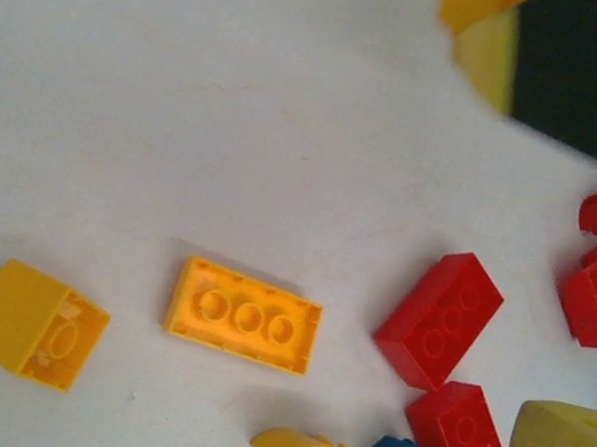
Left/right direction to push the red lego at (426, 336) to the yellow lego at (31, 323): left.
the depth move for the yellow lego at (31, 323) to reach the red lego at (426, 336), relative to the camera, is farther
